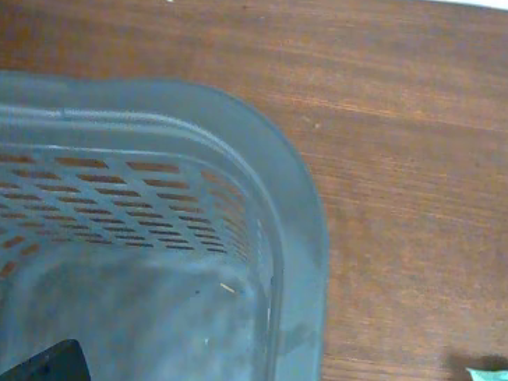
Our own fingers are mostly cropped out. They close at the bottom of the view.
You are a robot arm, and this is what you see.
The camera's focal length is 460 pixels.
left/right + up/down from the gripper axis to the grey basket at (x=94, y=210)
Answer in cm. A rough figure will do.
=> left by 15, then down by 7
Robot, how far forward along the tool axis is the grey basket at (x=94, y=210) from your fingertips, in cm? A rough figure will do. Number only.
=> 20
